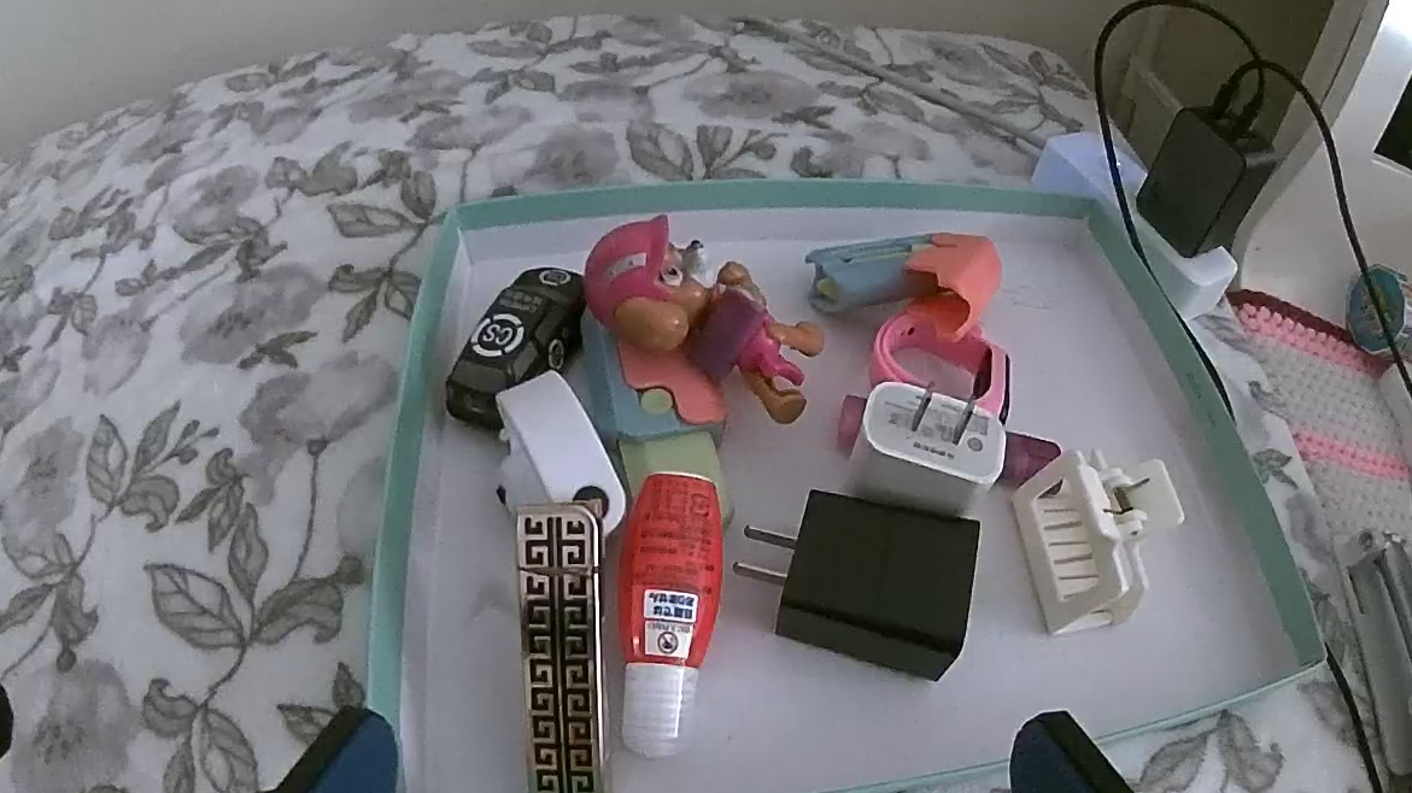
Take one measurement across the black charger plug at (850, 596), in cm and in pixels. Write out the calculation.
Physical size ~ 4.3 cm
Opposite edges: (840, 652), (869, 500)
Size in the image = sqrt((869 - 840)**2 + (652 - 500)**2) = 155 px
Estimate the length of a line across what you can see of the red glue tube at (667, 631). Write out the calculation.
Physical size ~ 7.6 cm
Opposite edges: (664, 756), (673, 473)
Size in the image = sqrt((673 - 664)**2 + (756 - 473)**2) = 283 px
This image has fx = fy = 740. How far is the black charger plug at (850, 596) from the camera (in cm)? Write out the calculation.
Distance from the camera = focal length * physical size / size in the image = 740 * 4.3 / 155 = 20.5 cm
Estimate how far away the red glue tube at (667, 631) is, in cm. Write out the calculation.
Distance from the camera = focal length * physical size / size in the image = 740 * 7.6 / 283 = 19.9 cm
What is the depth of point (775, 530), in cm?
23.4
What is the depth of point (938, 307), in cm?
25.0
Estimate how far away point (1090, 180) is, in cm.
31.0
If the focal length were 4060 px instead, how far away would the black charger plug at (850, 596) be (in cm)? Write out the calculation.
Distance from the camera = focal length * physical size / size in the image = 4060 * 4.3 / 155 = 112.6 cm
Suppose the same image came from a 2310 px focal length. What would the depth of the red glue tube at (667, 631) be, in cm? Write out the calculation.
Distance from the camera = focal length * physical size / size in the image = 2310 * 7.6 / 283 = 62.0 cm
